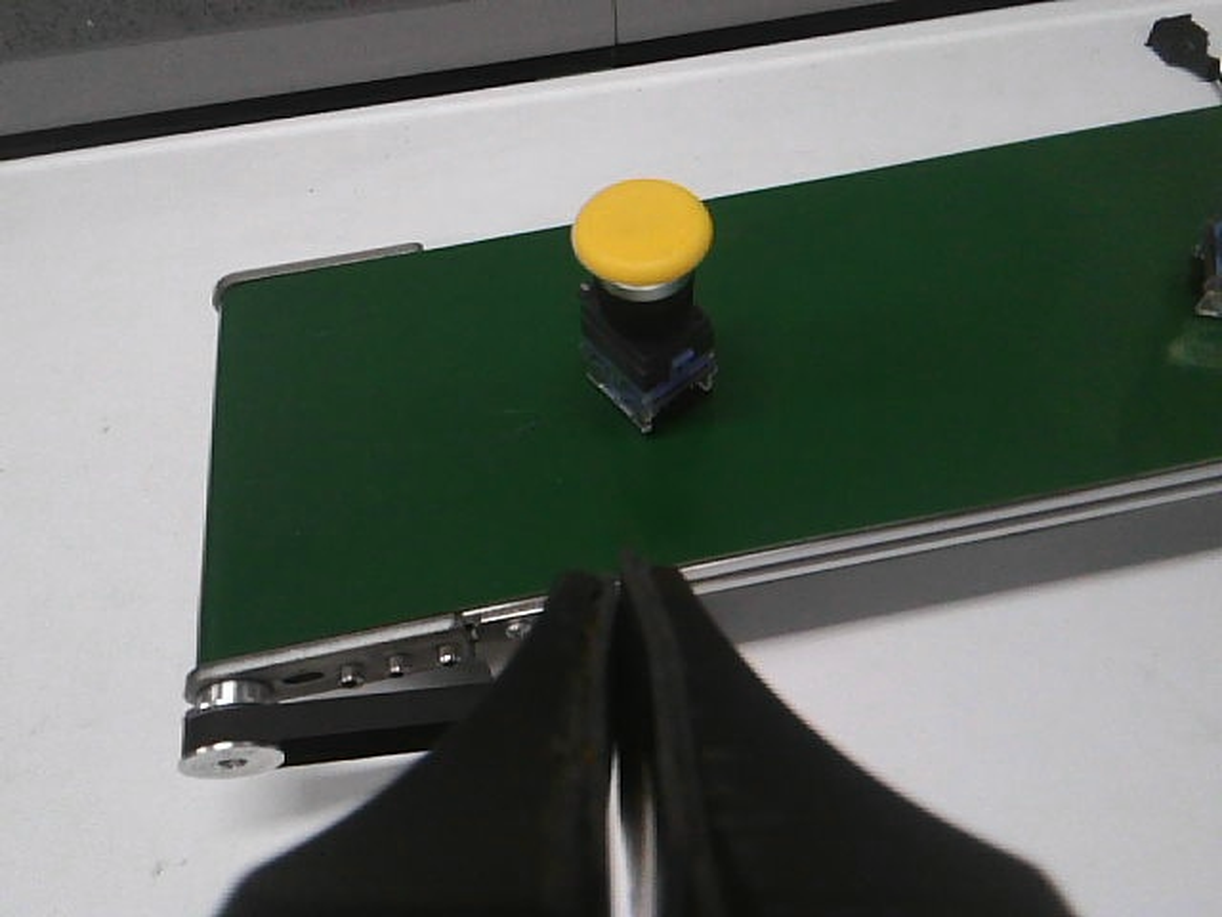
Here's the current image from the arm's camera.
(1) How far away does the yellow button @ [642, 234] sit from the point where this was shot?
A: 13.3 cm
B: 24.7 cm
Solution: B
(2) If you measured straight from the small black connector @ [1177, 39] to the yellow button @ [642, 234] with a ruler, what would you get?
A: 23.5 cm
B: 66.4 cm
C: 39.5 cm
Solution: C
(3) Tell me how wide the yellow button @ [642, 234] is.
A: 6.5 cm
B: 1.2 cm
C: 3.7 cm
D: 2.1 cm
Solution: C
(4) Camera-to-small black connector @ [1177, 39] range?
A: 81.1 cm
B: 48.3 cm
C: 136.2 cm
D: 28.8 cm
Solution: B
